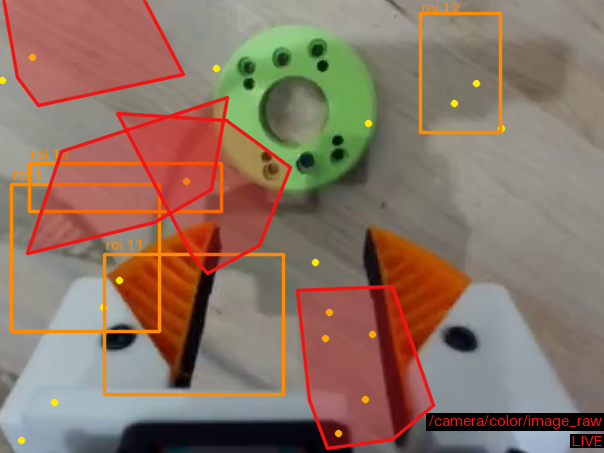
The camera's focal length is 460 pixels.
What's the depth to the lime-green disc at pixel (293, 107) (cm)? 26.2 centimetres
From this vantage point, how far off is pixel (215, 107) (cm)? 24.8 centimetres
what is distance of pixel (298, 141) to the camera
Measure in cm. 26.6 centimetres
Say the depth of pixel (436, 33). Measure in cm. 25.3 centimetres
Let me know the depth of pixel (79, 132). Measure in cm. 27.0 centimetres
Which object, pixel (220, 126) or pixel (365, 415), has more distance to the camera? pixel (365, 415)
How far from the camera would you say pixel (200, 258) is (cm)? 17.8 centimetres
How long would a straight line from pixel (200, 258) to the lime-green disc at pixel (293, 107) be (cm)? 12.1 centimetres
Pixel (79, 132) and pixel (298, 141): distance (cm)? 13.2 centimetres
